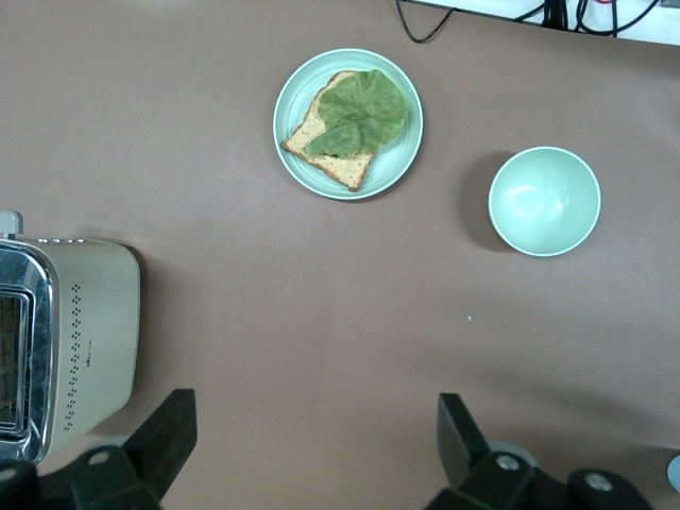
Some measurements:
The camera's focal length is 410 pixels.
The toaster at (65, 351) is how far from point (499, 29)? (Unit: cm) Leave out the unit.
65.9
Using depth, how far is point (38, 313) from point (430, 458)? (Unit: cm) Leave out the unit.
51.6
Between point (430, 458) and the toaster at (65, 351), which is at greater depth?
point (430, 458)
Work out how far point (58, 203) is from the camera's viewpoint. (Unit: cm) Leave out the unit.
59.6
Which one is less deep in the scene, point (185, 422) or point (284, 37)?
point (185, 422)
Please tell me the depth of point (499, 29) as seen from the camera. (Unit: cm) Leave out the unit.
54.3
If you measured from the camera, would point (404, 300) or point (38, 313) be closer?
point (38, 313)
